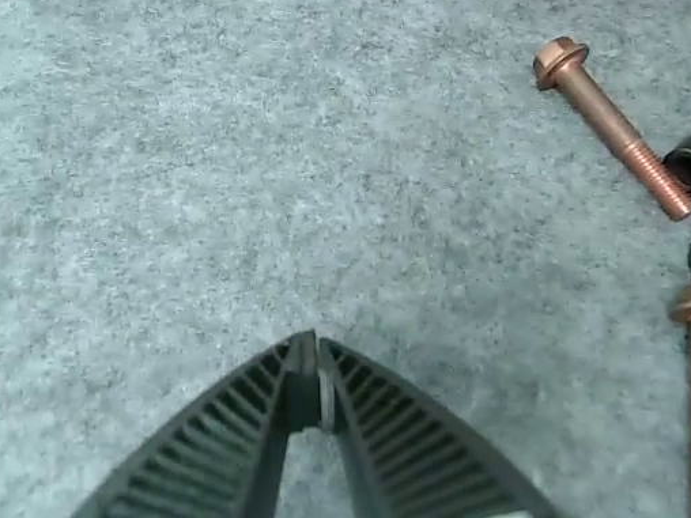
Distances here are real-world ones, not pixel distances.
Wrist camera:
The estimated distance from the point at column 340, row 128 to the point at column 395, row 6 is 6.4cm.
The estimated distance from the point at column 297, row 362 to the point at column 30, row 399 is 8.9cm.
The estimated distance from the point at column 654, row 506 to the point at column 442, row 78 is 15.2cm.
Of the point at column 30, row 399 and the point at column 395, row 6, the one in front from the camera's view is the point at column 30, row 399.
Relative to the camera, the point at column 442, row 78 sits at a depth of 22.3cm.
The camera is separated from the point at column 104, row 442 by 16.1cm.
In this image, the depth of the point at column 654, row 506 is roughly 16.2cm.
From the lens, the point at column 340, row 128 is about 21.0cm away.
